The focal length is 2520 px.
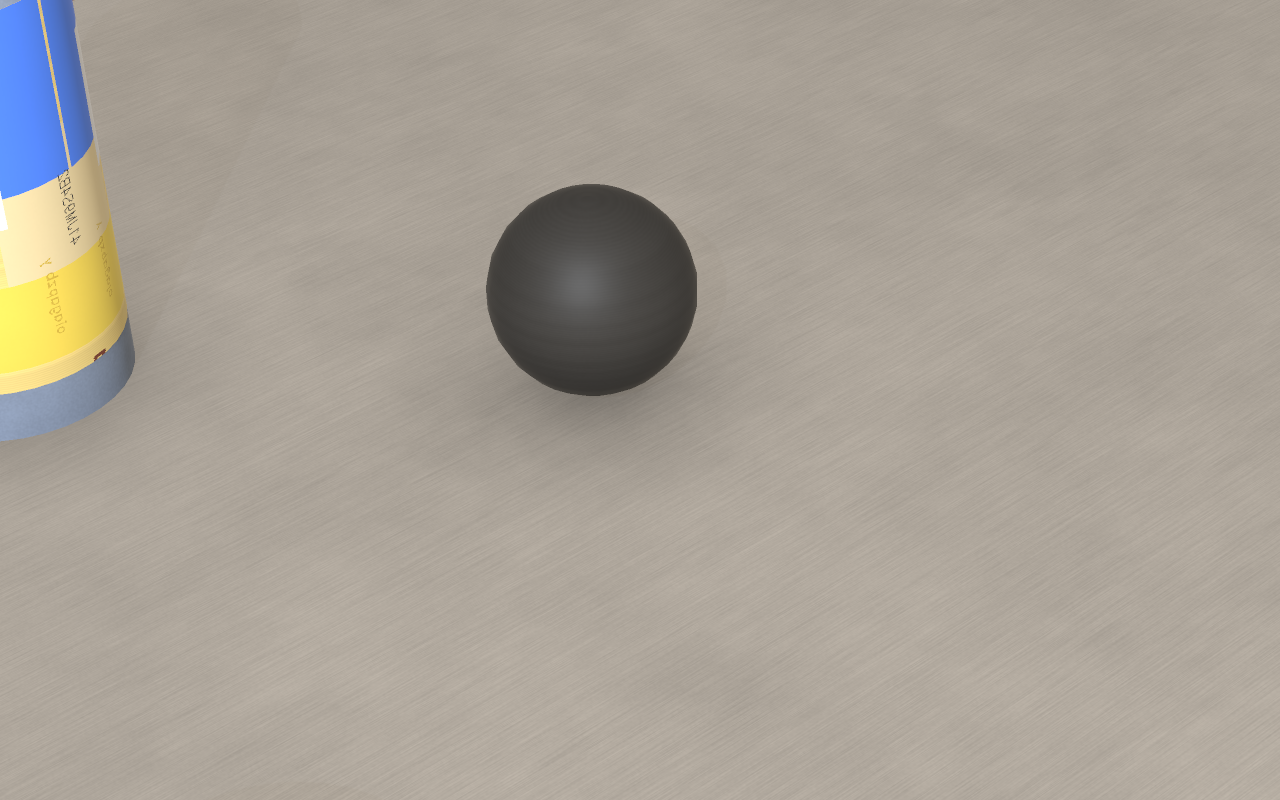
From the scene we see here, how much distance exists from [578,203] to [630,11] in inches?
9.12

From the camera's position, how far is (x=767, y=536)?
63.2 cm

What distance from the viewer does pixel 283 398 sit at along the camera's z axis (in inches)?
27.11

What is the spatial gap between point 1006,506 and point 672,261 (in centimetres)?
10.7

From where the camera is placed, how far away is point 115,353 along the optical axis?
0.688 metres

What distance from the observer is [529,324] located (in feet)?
2.146

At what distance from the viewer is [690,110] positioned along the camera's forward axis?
81.4 cm

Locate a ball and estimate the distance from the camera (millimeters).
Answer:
[592, 290], 647 millimeters

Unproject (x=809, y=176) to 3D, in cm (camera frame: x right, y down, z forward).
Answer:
(5.2, -6.9, 77.7)

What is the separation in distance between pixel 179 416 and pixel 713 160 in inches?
7.78

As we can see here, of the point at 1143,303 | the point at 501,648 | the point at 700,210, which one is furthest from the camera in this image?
the point at 700,210

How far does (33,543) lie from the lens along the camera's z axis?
640mm

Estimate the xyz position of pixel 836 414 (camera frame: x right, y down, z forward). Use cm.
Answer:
(5.3, 0.4, 67.4)

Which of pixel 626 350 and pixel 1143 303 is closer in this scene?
pixel 626 350

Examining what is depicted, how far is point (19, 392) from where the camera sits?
0.669 m

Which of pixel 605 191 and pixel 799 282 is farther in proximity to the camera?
pixel 799 282

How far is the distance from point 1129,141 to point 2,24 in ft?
1.163

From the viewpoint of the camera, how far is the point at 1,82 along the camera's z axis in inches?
24.47
